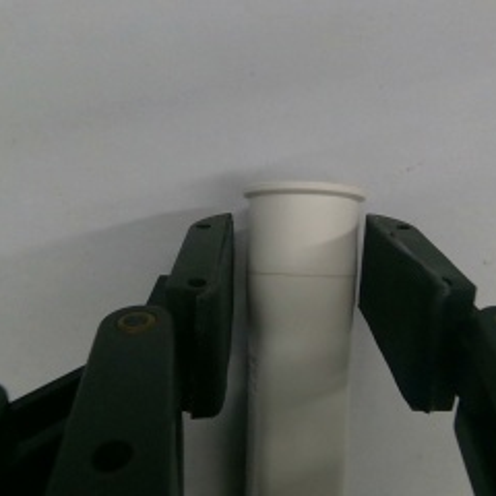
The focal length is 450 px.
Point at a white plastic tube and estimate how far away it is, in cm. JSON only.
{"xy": [300, 311], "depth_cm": 8.7}
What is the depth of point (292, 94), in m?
0.12
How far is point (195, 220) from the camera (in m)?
0.11
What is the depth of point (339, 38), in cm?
11.7
